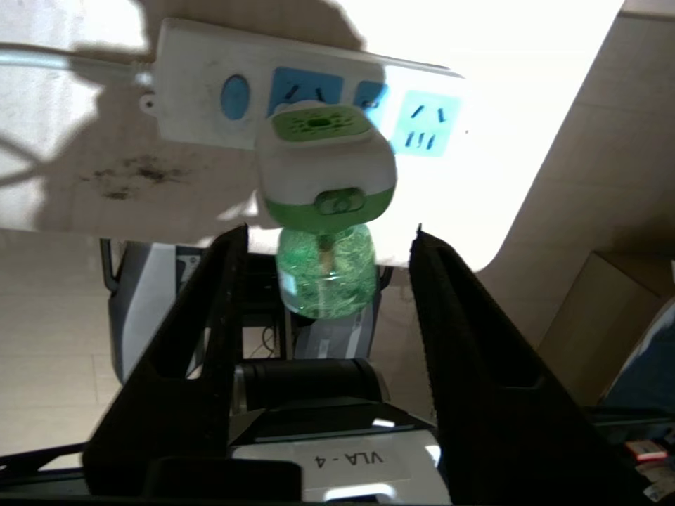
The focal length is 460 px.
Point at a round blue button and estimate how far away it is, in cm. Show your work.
Position in the image: (234, 93)
Edges: (231, 119), (238, 75)
Size in pixels = √((238 − 231)² + (119 − 75)²) = 45 px
Physical size ≈ 2.1 cm
Depth = focal length × physical size ÷ size in pixels = 460 × 2.1 ÷ 45 = 21.5 cm
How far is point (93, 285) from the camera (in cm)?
113.5
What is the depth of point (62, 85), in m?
0.231
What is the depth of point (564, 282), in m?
1.285
